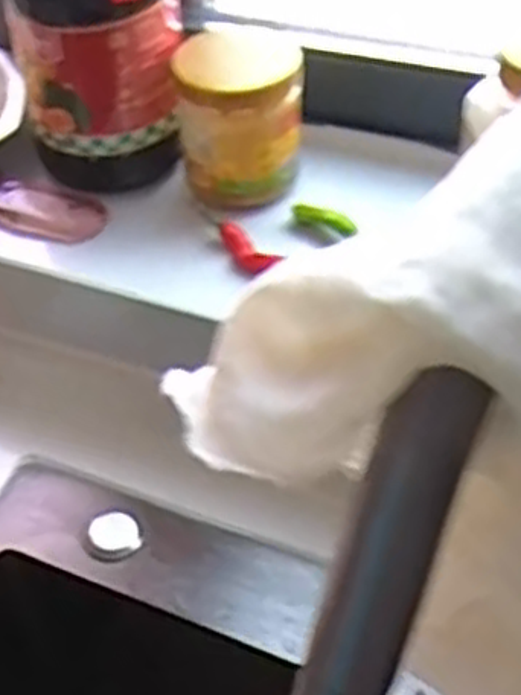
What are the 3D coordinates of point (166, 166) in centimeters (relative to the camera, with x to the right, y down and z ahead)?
(-6.5, -12.6, 67.5)

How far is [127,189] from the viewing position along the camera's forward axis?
0.677 metres

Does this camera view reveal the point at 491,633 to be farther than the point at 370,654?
Yes

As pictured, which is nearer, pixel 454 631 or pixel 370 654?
pixel 370 654

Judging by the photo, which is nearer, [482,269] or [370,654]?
[482,269]

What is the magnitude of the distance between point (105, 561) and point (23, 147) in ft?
0.951

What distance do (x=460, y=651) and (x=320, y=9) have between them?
0.659m

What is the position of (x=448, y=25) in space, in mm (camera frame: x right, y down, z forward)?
(171, -294, 890)

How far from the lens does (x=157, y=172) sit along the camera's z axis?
676mm

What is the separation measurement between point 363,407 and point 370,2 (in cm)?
71.4

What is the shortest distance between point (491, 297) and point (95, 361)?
504 mm

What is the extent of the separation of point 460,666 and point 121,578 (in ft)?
1.165

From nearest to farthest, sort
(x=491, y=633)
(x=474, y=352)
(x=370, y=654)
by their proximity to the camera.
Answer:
(x=474, y=352)
(x=370, y=654)
(x=491, y=633)

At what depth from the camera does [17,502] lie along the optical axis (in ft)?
2.090

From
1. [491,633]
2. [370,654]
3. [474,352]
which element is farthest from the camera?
[491,633]

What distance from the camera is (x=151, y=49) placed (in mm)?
610

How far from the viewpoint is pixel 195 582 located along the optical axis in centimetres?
59.6

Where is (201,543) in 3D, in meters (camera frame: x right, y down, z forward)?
(-0.037, 0.120, 0.617)

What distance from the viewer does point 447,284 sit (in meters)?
0.198

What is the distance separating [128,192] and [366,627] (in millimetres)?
482

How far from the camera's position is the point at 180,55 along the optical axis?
0.620m

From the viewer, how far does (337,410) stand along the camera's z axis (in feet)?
0.689

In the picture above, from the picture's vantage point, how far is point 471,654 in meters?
0.278
